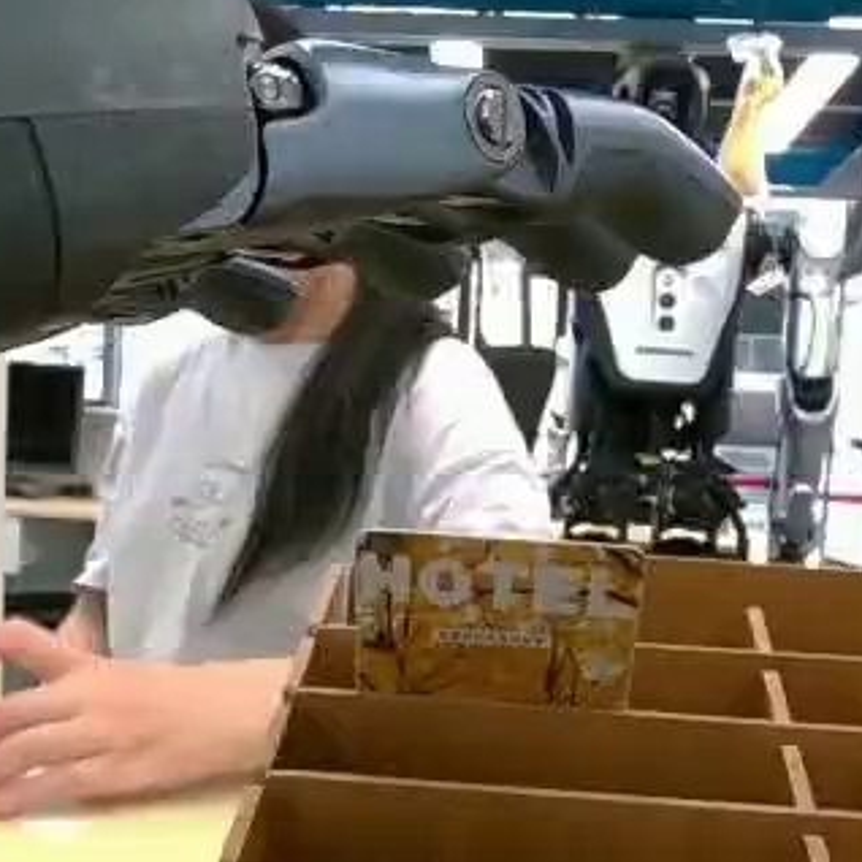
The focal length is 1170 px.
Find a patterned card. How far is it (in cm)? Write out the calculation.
Position in the image: (491, 616)
Edges: (353, 611), (638, 628)
Size in the image = √((638 − 353)² + (628 − 611)²) = 286 px
Actual size ≈ 5.4 cm
Depth = focal length × actual size ÷ size in the image = 1170 × 5.4 ÷ 286 = 22.1 cm
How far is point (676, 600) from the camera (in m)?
0.270
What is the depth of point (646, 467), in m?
2.062
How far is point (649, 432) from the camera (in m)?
2.029
